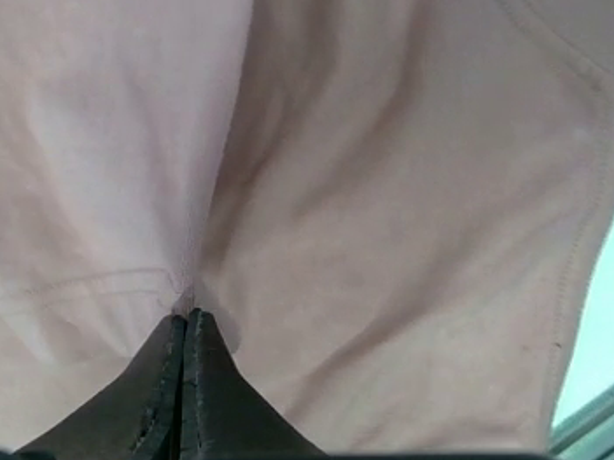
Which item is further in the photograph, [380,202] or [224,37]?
[380,202]

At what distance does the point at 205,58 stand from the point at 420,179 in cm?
7.4

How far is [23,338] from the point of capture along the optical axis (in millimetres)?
240

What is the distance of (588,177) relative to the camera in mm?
215

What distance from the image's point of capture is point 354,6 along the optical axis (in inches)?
7.79

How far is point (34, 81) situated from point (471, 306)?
0.504 ft

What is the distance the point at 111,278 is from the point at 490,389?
5.16 inches

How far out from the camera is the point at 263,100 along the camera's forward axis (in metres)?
0.209

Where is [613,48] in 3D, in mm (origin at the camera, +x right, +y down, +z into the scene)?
(84, -50, 204)

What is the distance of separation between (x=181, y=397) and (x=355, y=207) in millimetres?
130

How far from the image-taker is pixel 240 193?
0.722 feet

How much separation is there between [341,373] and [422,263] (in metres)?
0.048

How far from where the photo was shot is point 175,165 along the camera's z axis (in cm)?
20.3

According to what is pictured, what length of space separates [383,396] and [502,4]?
0.130m

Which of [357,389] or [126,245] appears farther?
[357,389]

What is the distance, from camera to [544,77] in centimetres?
20.6

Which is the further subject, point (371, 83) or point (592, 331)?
point (592, 331)

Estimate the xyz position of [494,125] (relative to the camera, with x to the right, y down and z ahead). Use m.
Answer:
(0.053, -0.030, 0.209)

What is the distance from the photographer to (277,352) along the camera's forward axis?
240mm

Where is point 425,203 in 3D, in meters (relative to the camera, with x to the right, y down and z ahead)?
(0.036, -0.008, 0.218)

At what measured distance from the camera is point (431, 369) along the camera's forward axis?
237 millimetres
